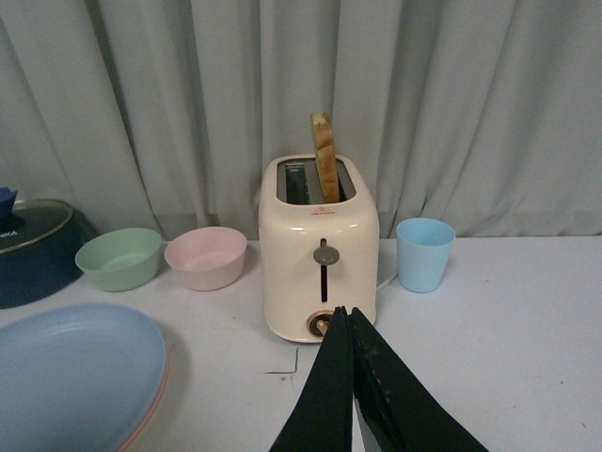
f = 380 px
Camera distance of point (286, 84) in mm? Depth: 493 millimetres.
What's the distance to point (215, 35) from the camera position in mm? Around 452 millimetres.
Roughly how far is point (323, 169) from point (215, 35) in the actual scene in mm? Approximately 216 millimetres.
What's the camera's distance to point (123, 230) in mm? That's 594 millimetres.
Checking: how far is point (382, 311) from point (123, 230) in mm? They're about 416 millimetres apart.
Tell me the distance from the viewpoint to point (418, 189). Measure in mm. Close to 569 millimetres.
